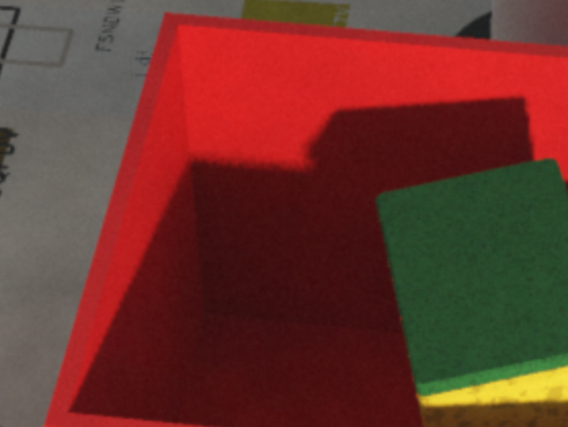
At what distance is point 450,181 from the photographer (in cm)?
79.2

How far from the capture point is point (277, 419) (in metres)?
0.92

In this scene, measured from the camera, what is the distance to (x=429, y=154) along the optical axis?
86.6 cm

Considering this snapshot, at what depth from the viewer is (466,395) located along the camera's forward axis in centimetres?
71.9

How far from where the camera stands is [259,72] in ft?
2.78

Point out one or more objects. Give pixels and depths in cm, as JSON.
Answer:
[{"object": "sponge", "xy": [499, 308], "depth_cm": 73.6}]

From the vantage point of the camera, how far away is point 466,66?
82.9cm

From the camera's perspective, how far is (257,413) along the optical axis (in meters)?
0.92
